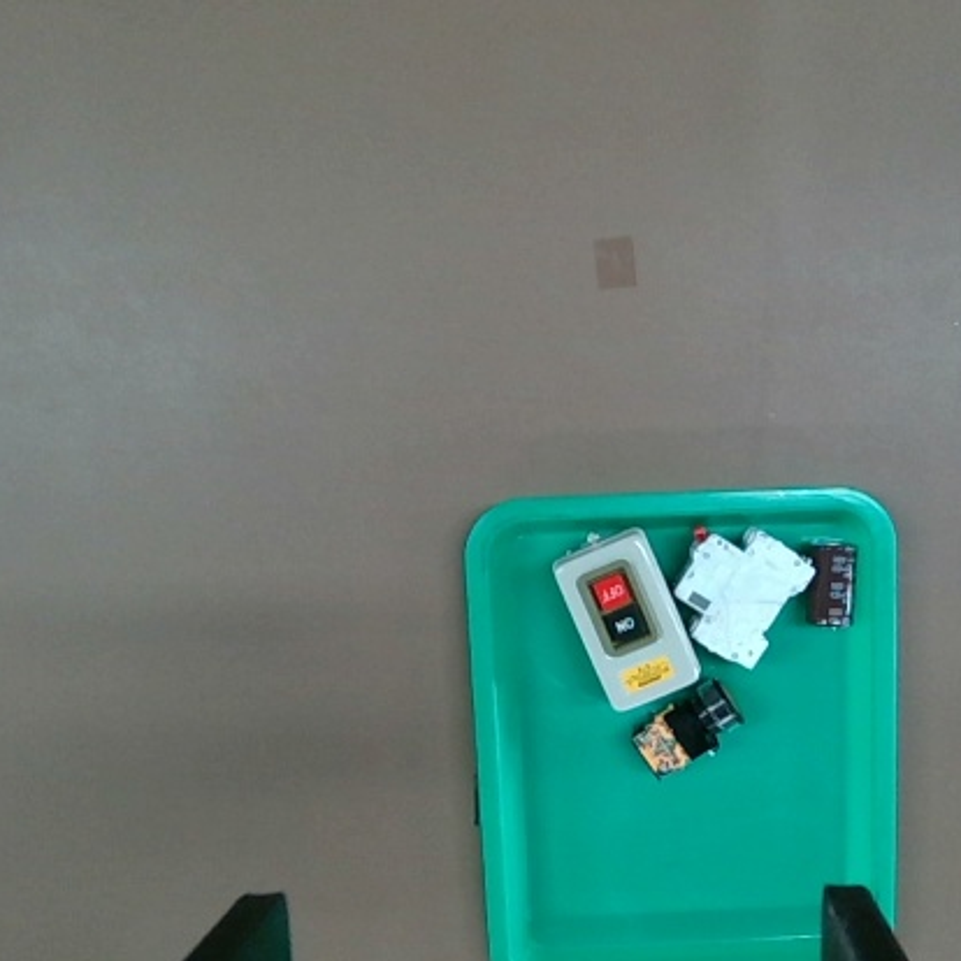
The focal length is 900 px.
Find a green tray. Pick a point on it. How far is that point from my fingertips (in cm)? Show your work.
Where the fingertips would meet: at (561, 907), depth ~ 16.4 cm
Green tray: at (639, 887), depth ~ 60.5 cm
Ahead = object depth - fingertip depth = 60.5 - 16.4 = 44.1 cm
Right of the fingertips ~ 2.5 cm
Down from the fingertips ~ 15.4 cm
Total distance = sqrt(ahead**2 + right**2 + down**2) = sqrt(44.1**2 + 2.5**2 + 15.4**2) = 46.8 cm
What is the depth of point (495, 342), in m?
0.56
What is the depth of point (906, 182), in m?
0.55
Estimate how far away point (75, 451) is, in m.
0.56
